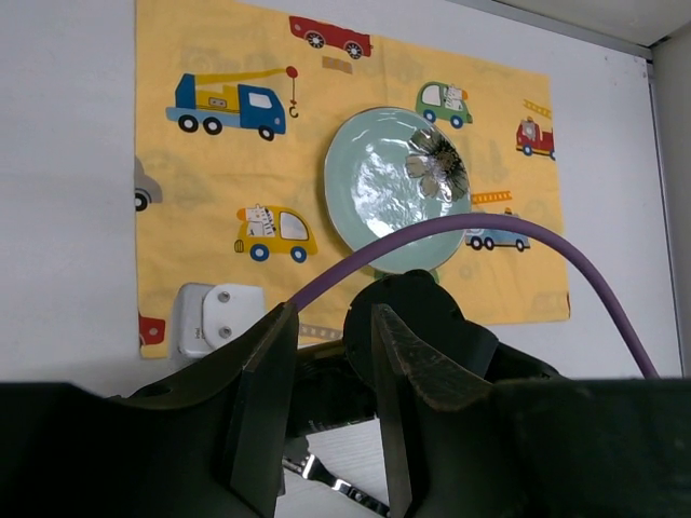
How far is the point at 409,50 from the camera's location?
1.768ft

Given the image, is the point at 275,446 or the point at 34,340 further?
the point at 34,340

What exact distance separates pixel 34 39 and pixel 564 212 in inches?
26.16

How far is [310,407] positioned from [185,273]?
0.694 feet

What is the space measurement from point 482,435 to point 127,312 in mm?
401

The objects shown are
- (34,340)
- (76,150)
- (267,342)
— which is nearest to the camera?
(267,342)

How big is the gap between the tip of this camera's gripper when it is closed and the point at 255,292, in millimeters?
85

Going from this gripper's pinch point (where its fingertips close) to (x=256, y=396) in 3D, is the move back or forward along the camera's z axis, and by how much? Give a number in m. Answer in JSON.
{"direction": "back", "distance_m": 0.061}

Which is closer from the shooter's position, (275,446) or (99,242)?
(275,446)

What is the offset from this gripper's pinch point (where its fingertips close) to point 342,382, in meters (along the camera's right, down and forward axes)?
(0.002, 0.056, 0.109)

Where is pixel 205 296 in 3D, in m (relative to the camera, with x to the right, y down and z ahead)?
(-0.069, 0.015, 0.203)

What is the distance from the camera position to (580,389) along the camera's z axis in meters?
0.03

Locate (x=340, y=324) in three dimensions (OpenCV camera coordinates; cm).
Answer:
(-0.9, 6.5, 46.3)

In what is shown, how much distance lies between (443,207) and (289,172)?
19.6 cm

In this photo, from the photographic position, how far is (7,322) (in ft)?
1.12

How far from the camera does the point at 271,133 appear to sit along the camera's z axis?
0.45 m

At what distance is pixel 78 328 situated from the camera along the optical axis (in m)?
0.36

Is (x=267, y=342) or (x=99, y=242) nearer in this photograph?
(x=267, y=342)

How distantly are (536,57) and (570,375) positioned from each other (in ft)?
1.56

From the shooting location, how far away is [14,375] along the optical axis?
13.46 inches

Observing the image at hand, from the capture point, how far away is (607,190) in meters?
0.68

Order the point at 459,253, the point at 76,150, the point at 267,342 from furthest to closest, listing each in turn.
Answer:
the point at 459,253 > the point at 76,150 > the point at 267,342

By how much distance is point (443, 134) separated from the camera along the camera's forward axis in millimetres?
523

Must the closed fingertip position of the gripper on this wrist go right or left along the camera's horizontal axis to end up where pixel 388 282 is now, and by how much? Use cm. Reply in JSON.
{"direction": "right", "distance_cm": 2.5}

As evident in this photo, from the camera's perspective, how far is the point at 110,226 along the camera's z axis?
0.38 metres

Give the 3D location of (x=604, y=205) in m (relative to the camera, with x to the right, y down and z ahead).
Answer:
(0.409, -0.095, 0.670)

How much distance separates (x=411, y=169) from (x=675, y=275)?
1.824ft
